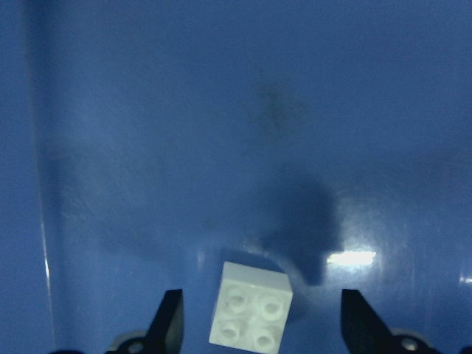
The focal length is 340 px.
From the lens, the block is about 16 centimeters away.
